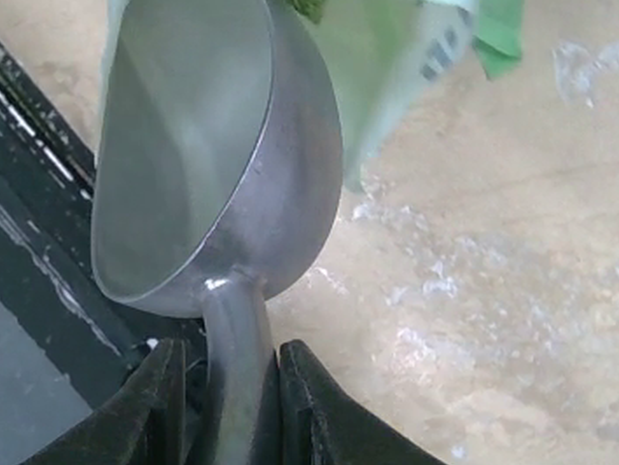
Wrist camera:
Please report the distance between the lens and the surface at <180, 228>. Reply in plain English. 15.8 cm, roughly.
the depth at the surface at <44, 416>? Reply in plain English. Depth: 49.6 cm.
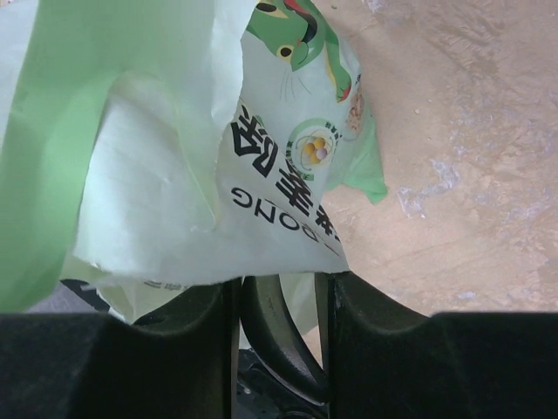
Please report the distance between the lens and the surface at <256, 170>. Reply in plain English. 10.8 cm, roughly.
the depth at the surface at <472, 102>? Reply in plain English. Depth: 27.9 cm.
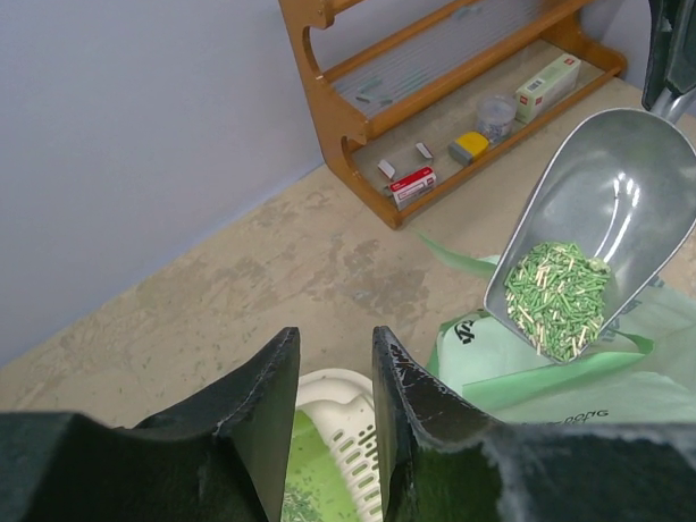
Please report the distance between the lens and the surface at <182, 277>. Reply in plain English. 67.2 cm, roughly.
the depth at the surface at <594, 202>? Reply in plain English. Depth: 24.7 cm.
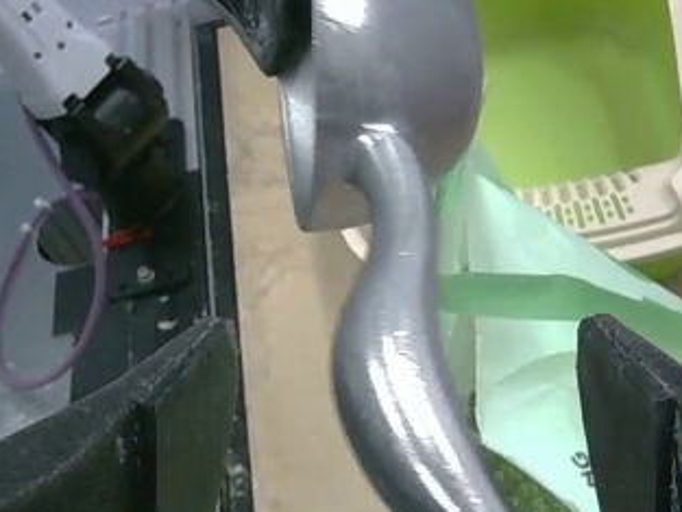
Please report the distance between the lens and the surface at <295, 303>. Reply in plain English. 68.0 cm, roughly.
the depth at the surface at <293, 395>? Reply in plain English. Depth: 63.0 cm.
